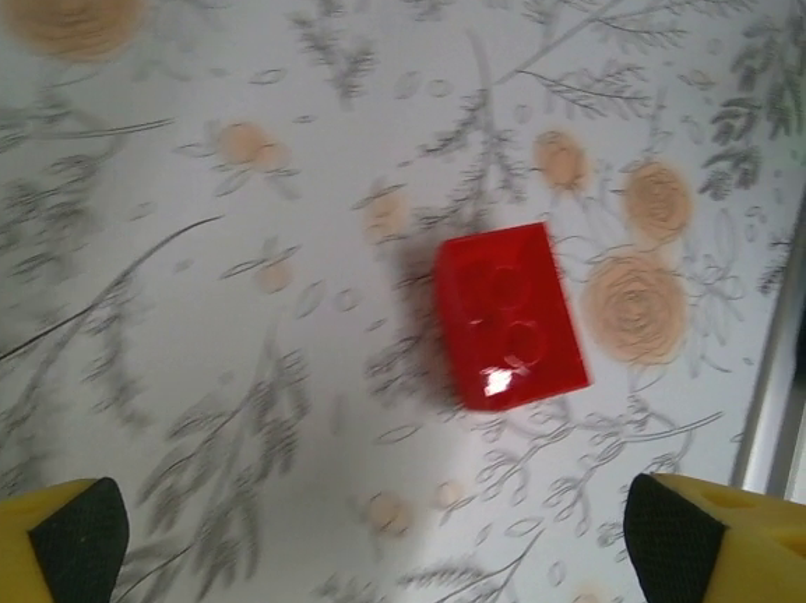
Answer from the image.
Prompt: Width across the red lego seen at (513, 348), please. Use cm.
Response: 3.5

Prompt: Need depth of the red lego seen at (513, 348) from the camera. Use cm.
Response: 14.8

